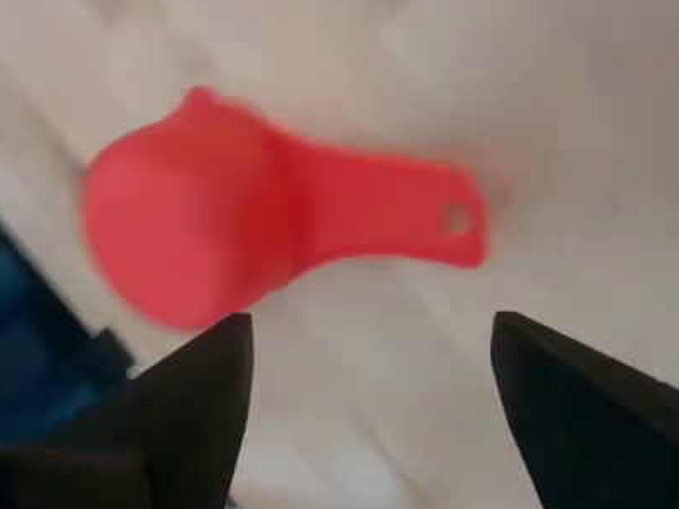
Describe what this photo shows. A red cup-like scoop with a flat handle lies on a pale, light-coloured surface. Two dark gripper fingers reach in from the bottom of the view, and something dark blue is at the left edge. The picture is somewhat blurry.
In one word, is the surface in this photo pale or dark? Pale
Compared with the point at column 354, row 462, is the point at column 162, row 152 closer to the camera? yes
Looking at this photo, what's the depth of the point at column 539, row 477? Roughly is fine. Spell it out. four inches
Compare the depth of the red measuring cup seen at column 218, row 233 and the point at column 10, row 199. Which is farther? the point at column 10, row 199
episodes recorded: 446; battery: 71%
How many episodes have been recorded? 446 episodes have been recorded.
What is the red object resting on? The red object is resting on a pale surface.
